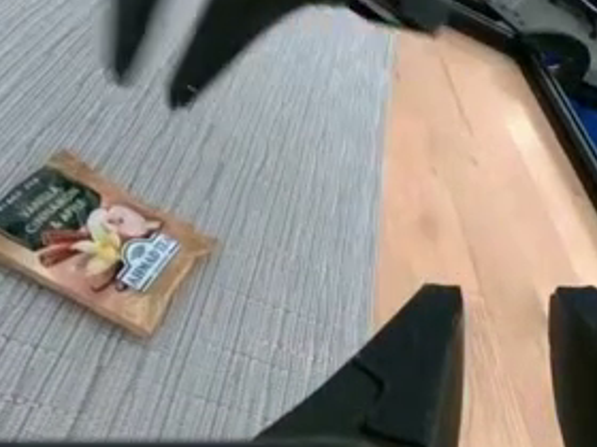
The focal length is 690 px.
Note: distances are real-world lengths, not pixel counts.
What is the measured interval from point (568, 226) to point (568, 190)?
5.7 centimetres

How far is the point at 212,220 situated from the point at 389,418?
27.6cm

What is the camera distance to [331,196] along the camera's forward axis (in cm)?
38.6

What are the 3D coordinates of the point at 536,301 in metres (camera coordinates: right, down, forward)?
(0.146, 0.048, 0.404)

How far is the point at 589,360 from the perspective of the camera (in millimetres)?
78

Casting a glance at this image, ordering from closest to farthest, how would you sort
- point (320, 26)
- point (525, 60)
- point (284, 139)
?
point (284, 139) → point (320, 26) → point (525, 60)

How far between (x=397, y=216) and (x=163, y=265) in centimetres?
15.3

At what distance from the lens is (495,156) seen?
515mm

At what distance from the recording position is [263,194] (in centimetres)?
36.2

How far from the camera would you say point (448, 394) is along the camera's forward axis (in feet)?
0.240

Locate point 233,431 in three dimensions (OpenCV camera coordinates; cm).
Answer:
(-2.2, 7.5, 26.4)

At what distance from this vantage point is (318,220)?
367 millimetres

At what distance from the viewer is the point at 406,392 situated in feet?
0.218

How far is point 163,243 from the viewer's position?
1.008 feet

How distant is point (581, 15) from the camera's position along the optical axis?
12.490 feet

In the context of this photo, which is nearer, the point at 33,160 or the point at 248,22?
the point at 248,22

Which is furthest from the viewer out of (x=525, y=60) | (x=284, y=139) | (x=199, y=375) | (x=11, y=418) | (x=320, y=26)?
(x=525, y=60)

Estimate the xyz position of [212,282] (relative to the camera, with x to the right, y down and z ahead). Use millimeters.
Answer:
(-35, 25, 308)

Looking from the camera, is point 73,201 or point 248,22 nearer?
point 248,22

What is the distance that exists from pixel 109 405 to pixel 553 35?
1.978ft

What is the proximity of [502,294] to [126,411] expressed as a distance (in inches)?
8.93

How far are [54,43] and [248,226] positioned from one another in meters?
0.139

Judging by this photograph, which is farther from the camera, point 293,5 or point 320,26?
point 320,26
